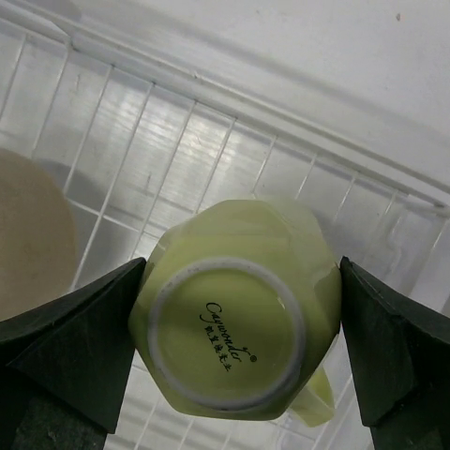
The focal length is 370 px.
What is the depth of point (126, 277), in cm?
12.6
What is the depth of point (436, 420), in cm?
7.0
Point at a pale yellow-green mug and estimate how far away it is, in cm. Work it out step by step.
Position in the image: (233, 321)
Edges: (227, 417), (243, 200)
Apparent size = sqrt((243 - 227)^2 + (417 - 200)^2) = 218 px
Real size: about 7.0 cm
Distance = focal length * real size / apparent size = 370 * 7.0 / 218 = 11.9 cm
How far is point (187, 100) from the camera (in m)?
0.259
